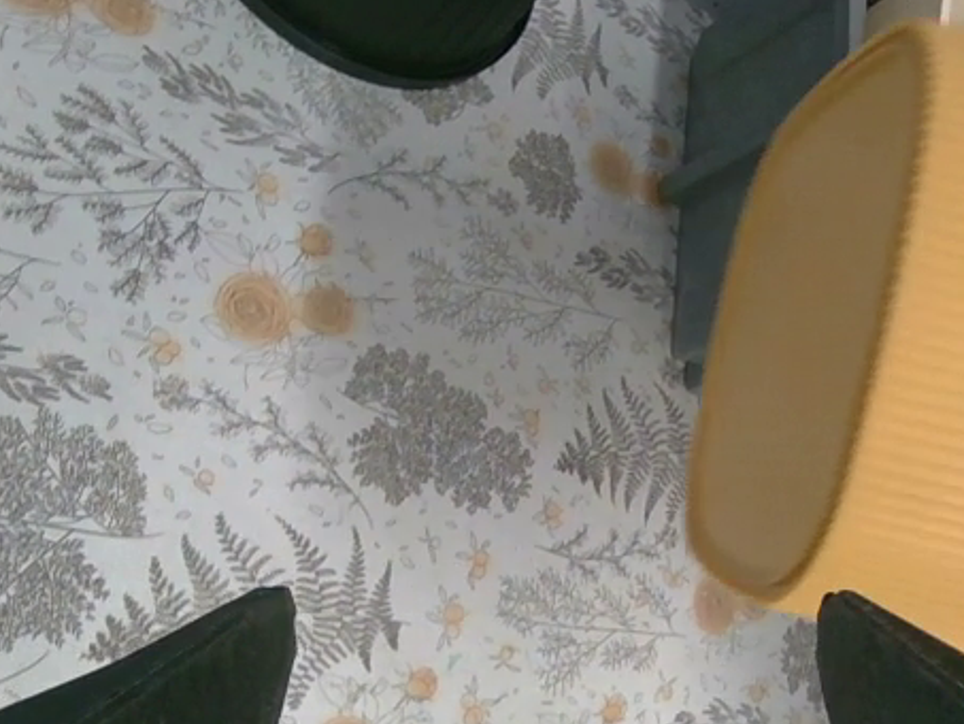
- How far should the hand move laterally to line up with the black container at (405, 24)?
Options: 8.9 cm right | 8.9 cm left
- 8.9 cm left
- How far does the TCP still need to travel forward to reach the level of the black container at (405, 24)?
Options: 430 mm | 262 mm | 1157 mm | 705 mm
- 430 mm
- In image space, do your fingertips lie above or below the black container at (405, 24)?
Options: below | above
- below
